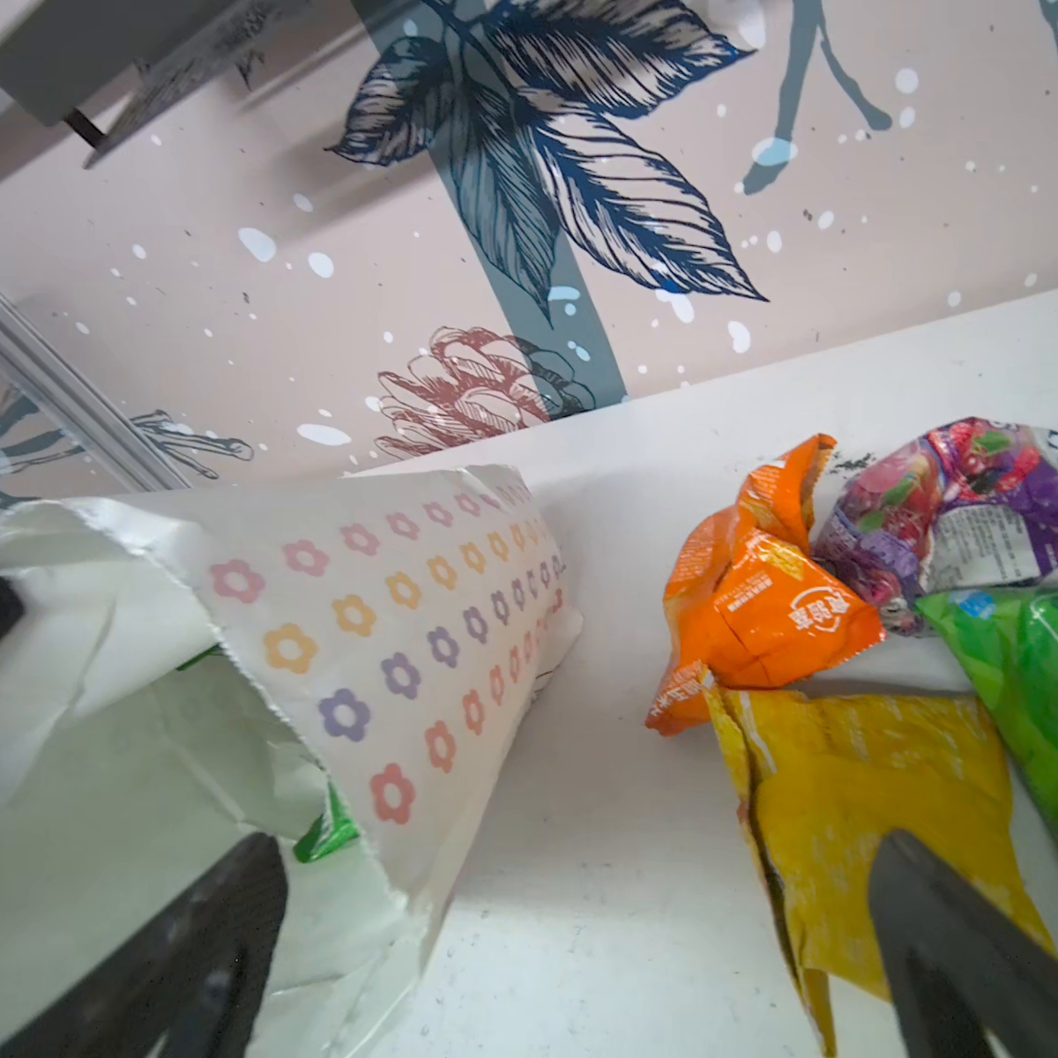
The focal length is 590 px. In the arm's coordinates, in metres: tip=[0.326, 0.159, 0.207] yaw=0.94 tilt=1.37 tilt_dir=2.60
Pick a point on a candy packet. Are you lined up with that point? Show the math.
Candy packet: at (972, 514)
Spot straight below the gripper: below the image
Error right in the image ≈ 0.130 m
Error up in the image ≈ 0.157 m
Image right, in the arm's axes = (cos(yaw), sin(yaw)) = (cos(0.94), sin(0.94)) = (0.590, 0.808)
Image up, in the arm's axes = (-sin(yaw), cos(yaw)) = (-0.808, 0.590)
Move = error right × image right + error up × image up = 0.130 × (0.590, 0.808) + 0.157 × (-0.808, 0.590) = (-0.050, 0.198) m
Target = tip + move = (0.326, 0.159) + (-0.050, 0.198) = (0.276, 0.357) m
Length of the move = √((-0.050)² + 0.198²) = 0.204 m
Lined up (within 0.02 m)? 0.204 ≥ 0.02, so no
